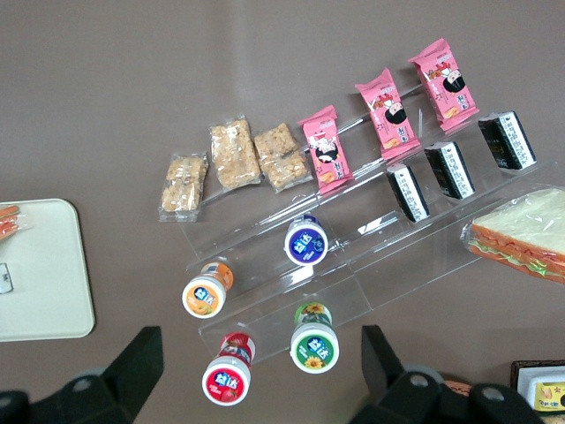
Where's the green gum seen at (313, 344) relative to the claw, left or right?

right

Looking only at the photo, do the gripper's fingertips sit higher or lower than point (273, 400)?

higher

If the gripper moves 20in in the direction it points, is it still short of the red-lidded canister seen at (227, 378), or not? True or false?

false

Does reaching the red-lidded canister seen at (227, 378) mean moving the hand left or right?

left

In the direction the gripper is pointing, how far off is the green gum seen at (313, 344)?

216mm

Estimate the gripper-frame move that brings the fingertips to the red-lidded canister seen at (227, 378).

61mm left; 171mm down; 221mm forward

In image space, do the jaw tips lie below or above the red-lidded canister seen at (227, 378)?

above

